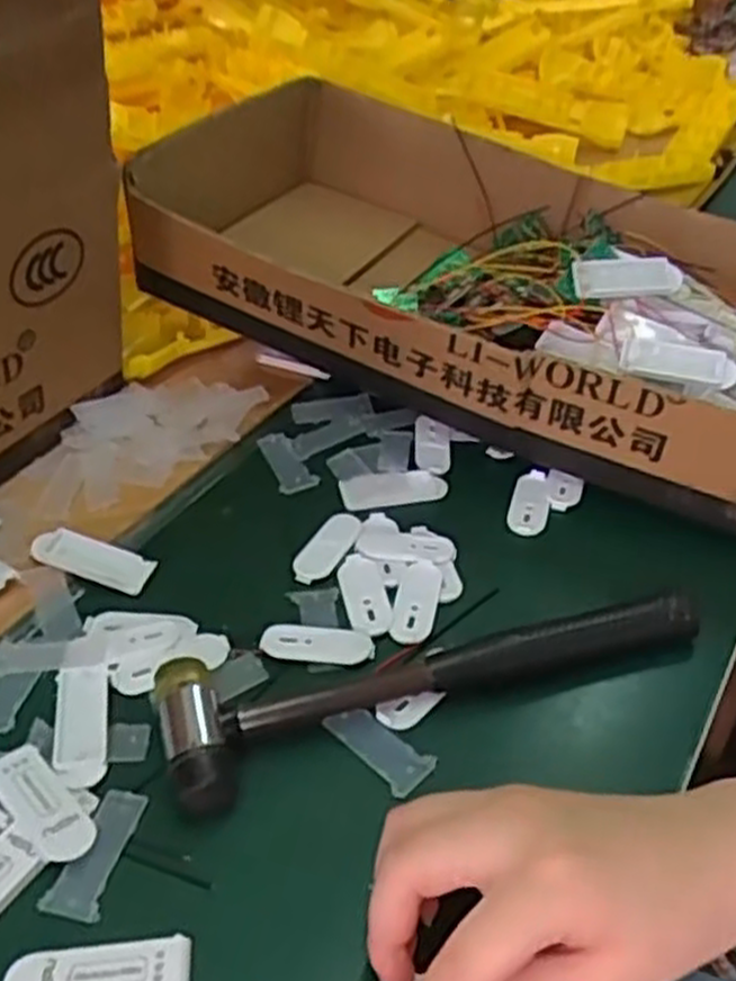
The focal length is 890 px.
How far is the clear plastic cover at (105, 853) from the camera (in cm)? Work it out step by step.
Opposite edges: (119, 790), (65, 919)
True size: about 5.1 cm
Size in the image = sqrt((119 - 65)^2 + (919 - 790)^2) = 140 px
Distance from the camera = focal length * true size / size in the image = 890 * 5.1 / 140 = 32.4 cm
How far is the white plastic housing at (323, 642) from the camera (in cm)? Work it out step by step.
Opposite edges: (259, 640), (374, 650)
True size: about 5.2 cm
Size in the image = sqrt((374 - 259)^2 + (650 - 640)^2) = 115 px
Distance from the camera = focal length * true size / size in the image = 890 * 5.2 / 115 = 40.2 cm
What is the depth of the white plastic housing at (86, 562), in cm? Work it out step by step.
Opposite edges: (34, 539), (148, 580)
True size: about 5.9 cm
Size in the image = sqrt((148 - 34)^2 + (580 - 539)^2) = 121 px
Distance from the camera = focal length * true size / size in the image = 890 * 5.9 / 121 = 43.4 cm
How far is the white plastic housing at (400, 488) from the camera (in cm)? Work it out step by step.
Opposite edges: (340, 496), (447, 483)
True size: about 5.8 cm
Size in the image = sqrt((447 - 340)^2 + (496 - 483)^2) = 108 px
Distance from the camera = focal length * true size / size in the image = 890 * 5.8 / 108 = 47.8 cm
